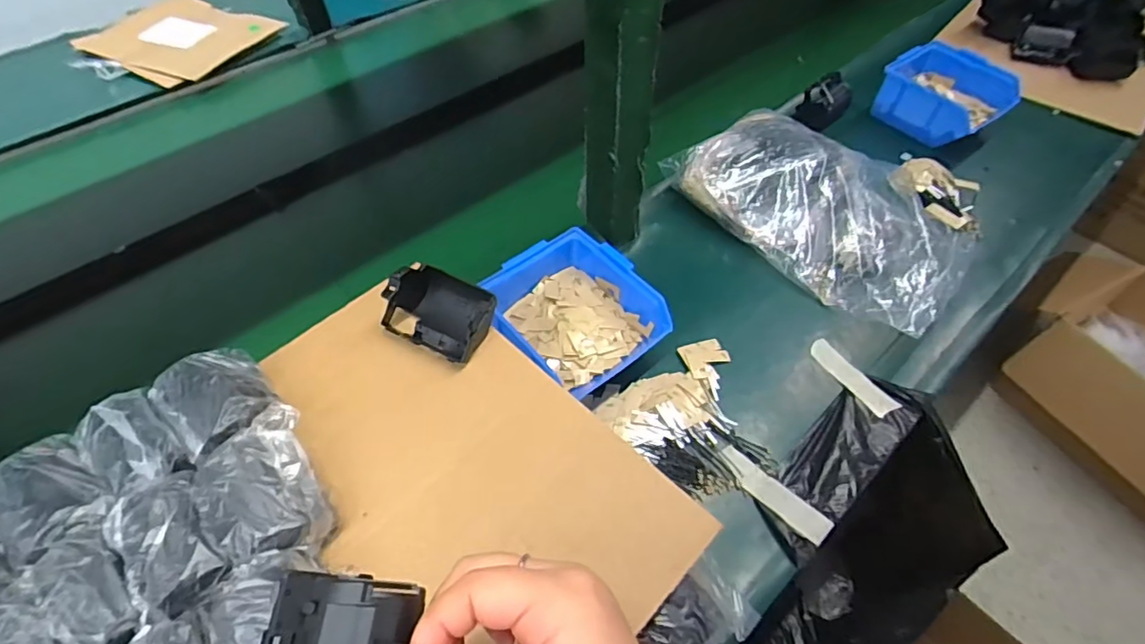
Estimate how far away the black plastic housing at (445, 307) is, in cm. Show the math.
Endpoints: (386, 284), (487, 334)
Actual span ≈ 8.1 cm
Apparent span = √((487 − 386)² + (334 − 284)²) = 113 px
Focal length ≈ 560 px
Distance = focal length × actual span ÷ apparent span = 560 × 8.1 ÷ 113 = 40.1 cm
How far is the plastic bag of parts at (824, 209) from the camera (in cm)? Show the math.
Endpoints: (709, 137), (941, 313)
Actual span ≈ 31.1 cm
Apparent span = √((941 − 709)² + (313 − 137)²) = 291 px
Distance = focal length × actual span ÷ apparent span = 560 × 31.1 ÷ 291 = 59.8 cm
